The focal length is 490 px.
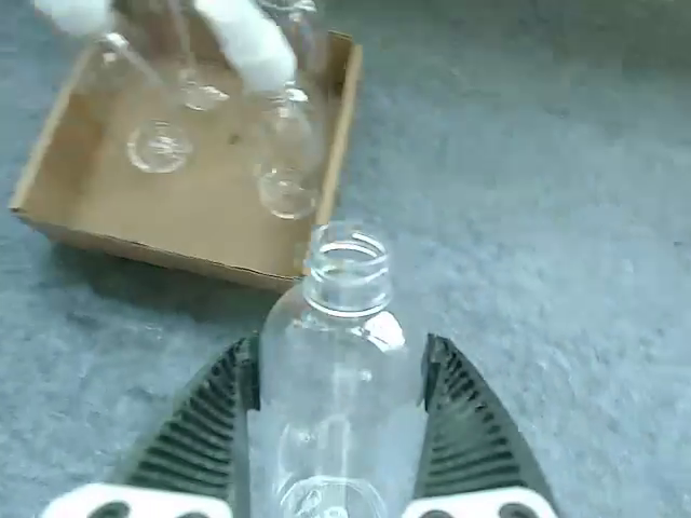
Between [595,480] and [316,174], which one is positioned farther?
[316,174]

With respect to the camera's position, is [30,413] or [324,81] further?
[324,81]

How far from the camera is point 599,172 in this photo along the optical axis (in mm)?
323

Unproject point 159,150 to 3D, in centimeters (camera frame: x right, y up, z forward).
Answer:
(-12.3, 6.7, 30.1)

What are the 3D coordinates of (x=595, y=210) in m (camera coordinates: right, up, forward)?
(0.152, 0.031, 0.313)

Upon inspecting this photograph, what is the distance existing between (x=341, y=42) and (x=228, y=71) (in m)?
0.080

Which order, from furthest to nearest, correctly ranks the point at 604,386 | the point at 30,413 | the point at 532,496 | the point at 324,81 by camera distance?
1. the point at 324,81
2. the point at 604,386
3. the point at 30,413
4. the point at 532,496

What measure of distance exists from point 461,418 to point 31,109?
0.331m

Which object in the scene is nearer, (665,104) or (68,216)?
(68,216)

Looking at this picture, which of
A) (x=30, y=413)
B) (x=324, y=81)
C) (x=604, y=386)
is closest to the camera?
(x=30, y=413)

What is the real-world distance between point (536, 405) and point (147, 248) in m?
0.220

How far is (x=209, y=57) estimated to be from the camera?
0.303 metres

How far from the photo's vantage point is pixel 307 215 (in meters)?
0.294

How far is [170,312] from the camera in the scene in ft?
0.884

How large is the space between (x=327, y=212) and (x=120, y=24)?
0.414 feet

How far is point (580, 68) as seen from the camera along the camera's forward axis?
35.0 centimetres

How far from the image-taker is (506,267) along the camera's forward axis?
0.294 m

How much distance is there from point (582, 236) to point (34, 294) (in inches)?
12.66

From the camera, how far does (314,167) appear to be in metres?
0.306

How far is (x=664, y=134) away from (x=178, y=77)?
1.081 feet

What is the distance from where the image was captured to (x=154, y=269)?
0.909 ft

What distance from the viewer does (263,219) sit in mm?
291

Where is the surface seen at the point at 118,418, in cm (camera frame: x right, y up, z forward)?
(-12.2, -8.1, 24.9)
